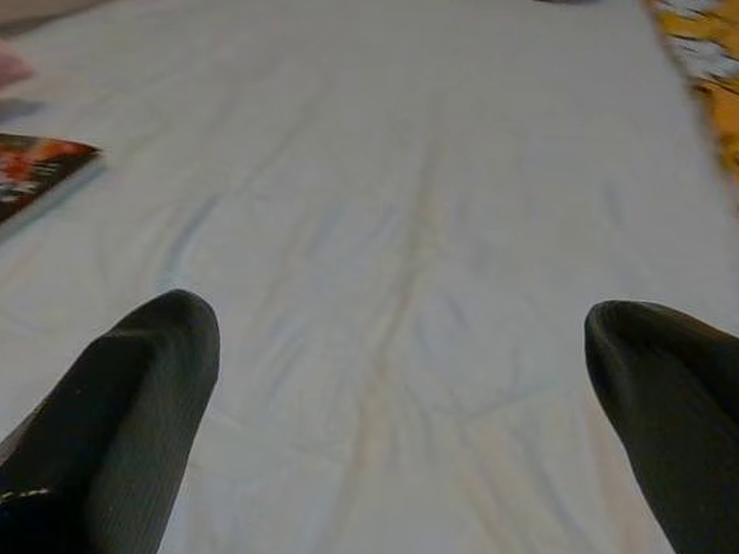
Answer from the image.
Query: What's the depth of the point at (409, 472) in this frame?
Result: 0.270 meters.
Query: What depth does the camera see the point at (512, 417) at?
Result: 0.297 meters.
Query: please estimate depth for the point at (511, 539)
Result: 0.248 meters.
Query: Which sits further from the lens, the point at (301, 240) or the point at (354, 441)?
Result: The point at (301, 240).
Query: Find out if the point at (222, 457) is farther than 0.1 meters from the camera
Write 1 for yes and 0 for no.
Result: 1
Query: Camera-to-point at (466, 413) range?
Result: 0.297 meters.
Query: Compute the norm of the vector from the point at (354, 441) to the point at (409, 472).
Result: 0.030 meters.
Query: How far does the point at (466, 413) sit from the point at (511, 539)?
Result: 0.066 meters.
